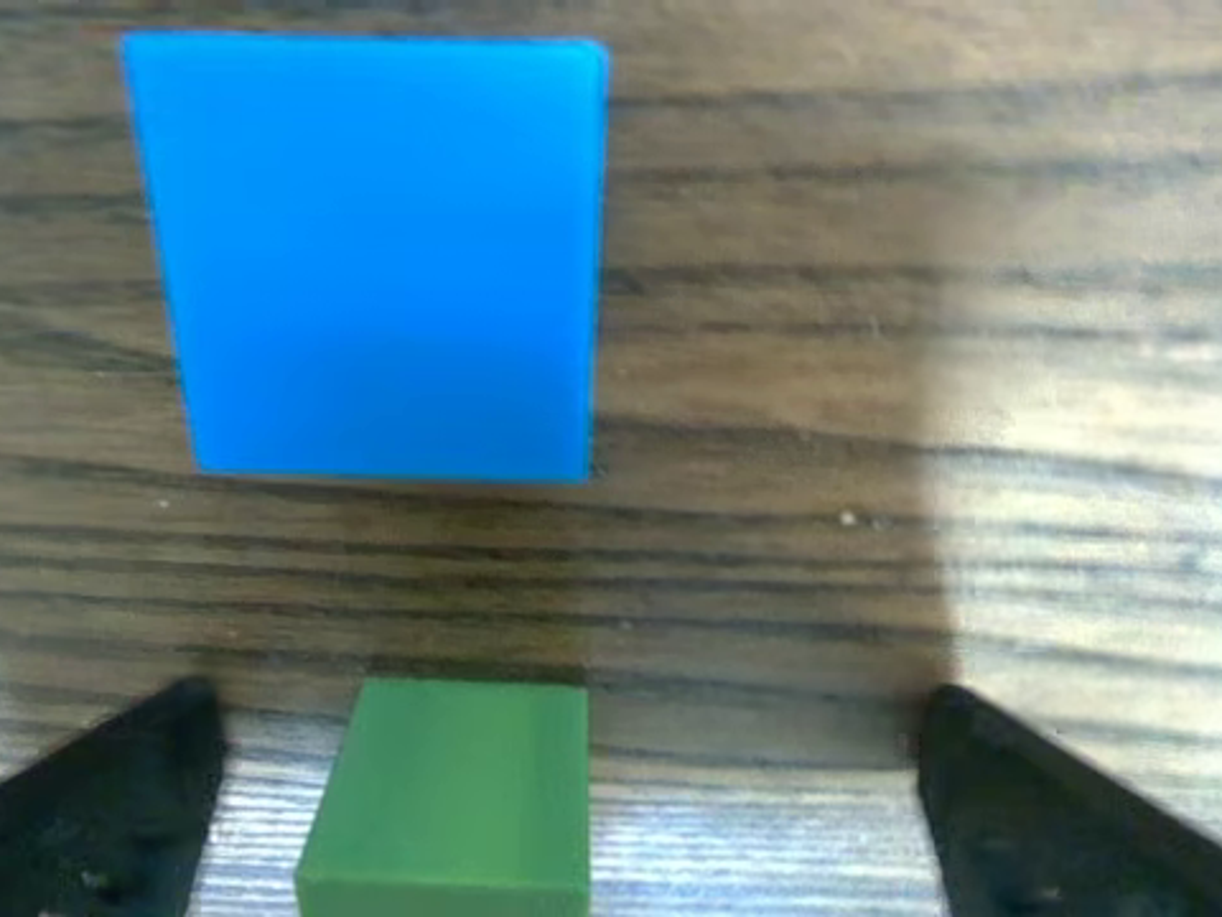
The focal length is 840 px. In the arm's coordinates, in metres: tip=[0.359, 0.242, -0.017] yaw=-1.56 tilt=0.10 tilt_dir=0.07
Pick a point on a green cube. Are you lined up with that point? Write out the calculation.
Green cube: pixel (441, 790)
Going straight down, the gripper lands at: (567, 723)
Gap right in the picture ≈ -0.012 m
Gap up in the picture ≈ 0.006 m, ignoring height (the point only appears below the landing spot because of the viewpoint)
Picture right, in the arm's axes = (cos(yaw), sin(yaw)) = (cos(-1.56), sin(-1.56)) = (0.011, -1.000)
Picture up, in the arm's axes = (-sin(yaw), cos(yaw)) = (1.000, 0.011)
Move = gap right × picture right + gap up × picture up = -0.012 × (0.011, -1.000) + 0.006 × (1.000, 0.011) = (0.006, 0.012) m
Goal = tip + move = (0.359, 0.242) + (0.006, 0.012) = (0.365, 0.254) m
Distance to move = √(0.006² + 0.012²) = 0.013 m
Lined up (within 0.02 m)? 0.013 < 0.02, so yes
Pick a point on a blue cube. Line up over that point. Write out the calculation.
Blue cube: pixel (365, 255)
Going straight down, the gripper lands at: (567, 723)
Gap right in the picture ≈ -0.012 m
Gap up in the picture ≈ 0.058 m
Picture right, in the arm's axes = (cos(yaw), sin(yaw)) = (cos(-1.56), sin(-1.56)) = (0.011, -1.000)
Picture up, in the arm's axes = (-sin(yaw), cos(yaw)) = (1.000, 0.011)
Move = gap right × picture right + gap up × picture up = -0.012 × (0.011, -1.000) + 0.058 × (1.000, 0.011) = (0.058, 0.013) m
Goal = tip + move = (0.359, 0.242) + (0.058, 0.013) = (0.417, 0.255) m
Distance to move = √(0.058² + 0.013²) = 0.059 m
Lined up before the move (within 0.02 m)? 0.059 ≥ 0.02, so no
